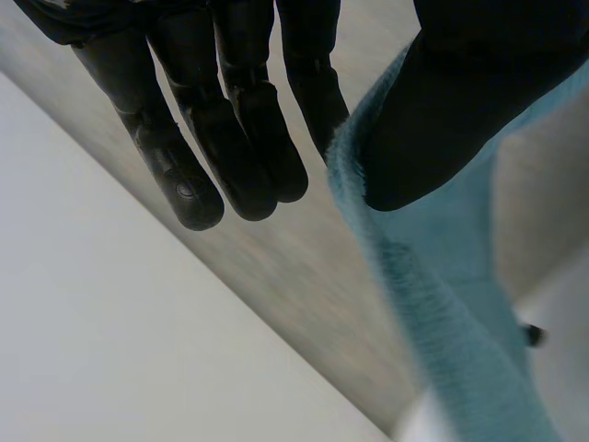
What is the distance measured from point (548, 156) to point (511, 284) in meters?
0.198

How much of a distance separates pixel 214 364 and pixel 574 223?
22.53 inches

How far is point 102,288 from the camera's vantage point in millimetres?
558

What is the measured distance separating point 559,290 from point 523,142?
8.61 inches

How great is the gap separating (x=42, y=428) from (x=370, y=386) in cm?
48.7

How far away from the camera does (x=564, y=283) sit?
49.9cm

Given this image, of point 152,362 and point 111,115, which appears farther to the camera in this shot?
point 111,115

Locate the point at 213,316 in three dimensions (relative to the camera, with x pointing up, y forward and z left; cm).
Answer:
(-14.3, 56.0, 12.6)

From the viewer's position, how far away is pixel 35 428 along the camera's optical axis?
1.648ft

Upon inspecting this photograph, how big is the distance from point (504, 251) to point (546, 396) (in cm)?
21.8

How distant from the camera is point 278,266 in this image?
0.607 m

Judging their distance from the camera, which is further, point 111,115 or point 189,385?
point 111,115

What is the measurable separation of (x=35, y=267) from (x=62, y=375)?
0.168 meters

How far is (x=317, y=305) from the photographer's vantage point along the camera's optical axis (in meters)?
0.600

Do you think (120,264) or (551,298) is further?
(120,264)

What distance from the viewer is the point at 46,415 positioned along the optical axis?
1.661 feet

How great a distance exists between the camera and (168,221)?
632 millimetres

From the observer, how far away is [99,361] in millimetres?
527

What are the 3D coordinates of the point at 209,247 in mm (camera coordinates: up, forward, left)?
(-40, 625, 149)

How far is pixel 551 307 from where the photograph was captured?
48.6cm

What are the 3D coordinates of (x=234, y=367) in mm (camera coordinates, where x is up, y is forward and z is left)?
(-215, 539, 92)
